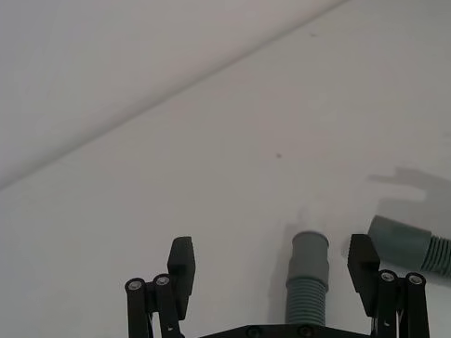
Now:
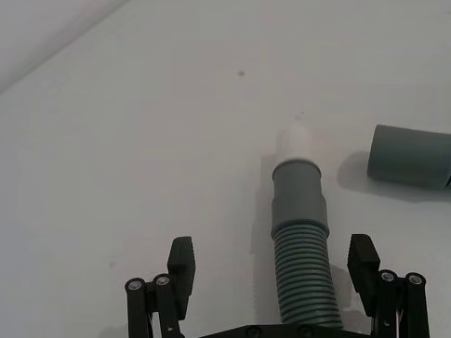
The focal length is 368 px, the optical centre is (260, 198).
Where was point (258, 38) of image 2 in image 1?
[297, 127]
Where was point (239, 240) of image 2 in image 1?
[260, 282]
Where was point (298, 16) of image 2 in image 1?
[331, 113]
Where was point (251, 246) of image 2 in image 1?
[268, 288]
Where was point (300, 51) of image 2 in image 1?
[328, 143]
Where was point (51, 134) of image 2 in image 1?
[125, 174]
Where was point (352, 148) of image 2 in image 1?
[356, 227]
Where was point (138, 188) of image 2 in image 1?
[187, 229]
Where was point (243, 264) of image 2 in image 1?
[260, 301]
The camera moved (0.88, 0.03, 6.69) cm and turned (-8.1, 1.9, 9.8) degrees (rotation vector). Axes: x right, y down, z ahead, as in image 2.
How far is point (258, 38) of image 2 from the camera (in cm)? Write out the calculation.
In image 1: (297, 127)
Lens distortion: small
Corrected for the turn = (297, 127) rotated by (8.1, -1.9, -9.8) degrees = (268, 67)
Shift in y = 67 - 38 = 29 px
Pixels from centre = 67 - 198 = -131 px
Depth = (focal length · move down - pixels from centre · move ahead) / shift = (368 · 0.03 - (-131) · 6.69) / 29 = (11.04 - (-876.39)) / 29 = 887.43 / 29 = 30.6 cm
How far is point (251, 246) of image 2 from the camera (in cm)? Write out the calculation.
In image 1: (268, 288)
Lens distortion: small
Corrected for the turn = (268, 288) rotated by (8.1, -1.9, -9.8) degrees = (266, 233)
Shift in x = 266 - 251 = 15 px
Pixels from centre = 266 - 260 = 6 px
Depth = (focal length · move right - pixels from centre · move ahead) / shift = (368 · 0.88 - 6 · 6.69) / 15 = (323.84 - 40.14) / 15 = 283.7 / 15 = 18.9 cm
